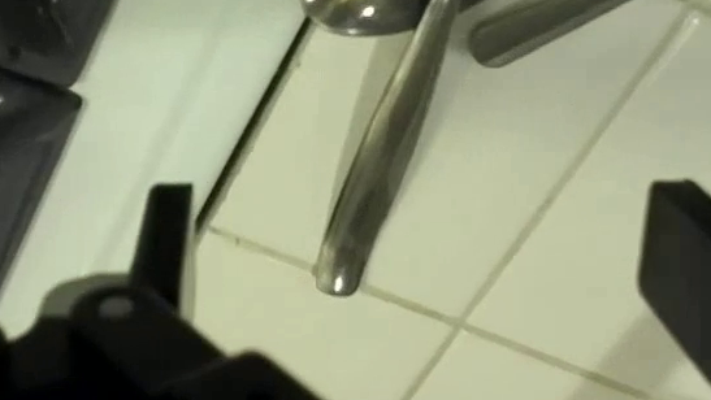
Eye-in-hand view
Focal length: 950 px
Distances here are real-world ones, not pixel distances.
distance from the point at 252,26 to the point at 16,18 = 5.8 centimeters
the point at 438,392 or the point at 8,17 in front = the point at 8,17
viewer distance to the point at 398,57 = 23.9 centimeters
Distance (the point at 398,57, the point at 8,17) = 9.5 centimeters
range to the point at 252,26 = 23.6 centimeters
the point at 16,18/the point at 637,340 farther from lens = the point at 637,340
spatial distance the point at 438,392 to the point at 215,57 = 12.9 centimeters
